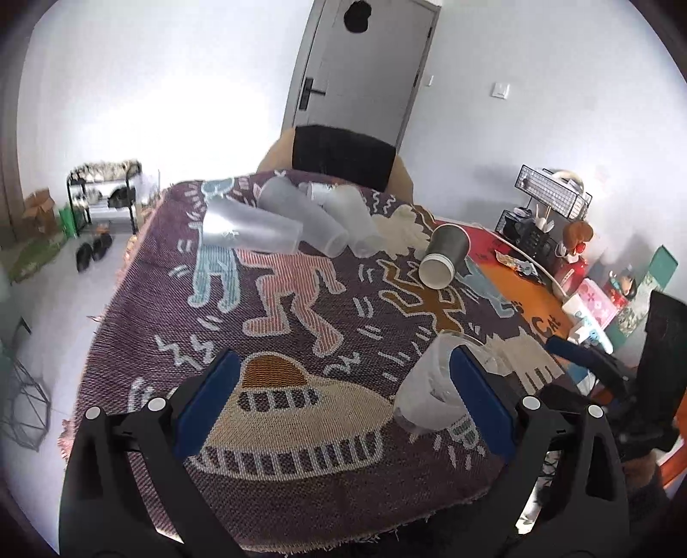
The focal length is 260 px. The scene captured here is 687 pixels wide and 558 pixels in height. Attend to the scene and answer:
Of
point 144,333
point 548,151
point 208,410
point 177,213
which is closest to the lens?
point 208,410

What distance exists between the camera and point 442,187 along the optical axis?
4.763 ft

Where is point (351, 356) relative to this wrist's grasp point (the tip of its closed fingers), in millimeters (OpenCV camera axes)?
(10, 63, 175)

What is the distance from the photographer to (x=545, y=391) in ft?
0.406

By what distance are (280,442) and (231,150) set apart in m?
1.902

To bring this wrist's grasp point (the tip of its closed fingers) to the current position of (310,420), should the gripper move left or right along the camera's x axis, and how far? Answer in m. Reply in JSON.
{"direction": "left", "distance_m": 0.032}

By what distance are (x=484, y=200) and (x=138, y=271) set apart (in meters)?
1.364

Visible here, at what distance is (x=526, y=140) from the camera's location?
85.4 cm

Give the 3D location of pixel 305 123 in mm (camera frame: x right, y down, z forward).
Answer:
(-266, -1061, 1616)

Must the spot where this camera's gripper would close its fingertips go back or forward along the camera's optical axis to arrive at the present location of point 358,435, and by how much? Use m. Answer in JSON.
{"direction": "forward", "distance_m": 0.097}

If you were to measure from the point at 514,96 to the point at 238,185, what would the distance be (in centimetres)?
128.7

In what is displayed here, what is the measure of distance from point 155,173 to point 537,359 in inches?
89.26

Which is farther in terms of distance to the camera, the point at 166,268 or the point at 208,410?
the point at 166,268

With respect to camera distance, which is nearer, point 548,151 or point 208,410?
point 208,410

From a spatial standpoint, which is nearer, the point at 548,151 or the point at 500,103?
the point at 548,151

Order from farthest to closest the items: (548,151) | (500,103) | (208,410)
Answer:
(500,103)
(548,151)
(208,410)

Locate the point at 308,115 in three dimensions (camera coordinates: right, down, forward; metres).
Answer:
(-0.241, -1.108, 1.584)

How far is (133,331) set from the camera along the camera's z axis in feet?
0.751

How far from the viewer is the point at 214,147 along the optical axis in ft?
5.104

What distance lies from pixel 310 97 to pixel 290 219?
1529 mm

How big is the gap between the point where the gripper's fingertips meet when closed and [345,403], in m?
0.158

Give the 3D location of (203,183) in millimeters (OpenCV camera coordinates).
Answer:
(-342, -225, 554)

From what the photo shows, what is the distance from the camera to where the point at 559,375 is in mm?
334

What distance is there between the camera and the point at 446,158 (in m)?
1.404

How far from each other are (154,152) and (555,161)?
7.744 ft

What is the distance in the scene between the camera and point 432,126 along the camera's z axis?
4.925 feet

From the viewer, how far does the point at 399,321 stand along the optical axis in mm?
377
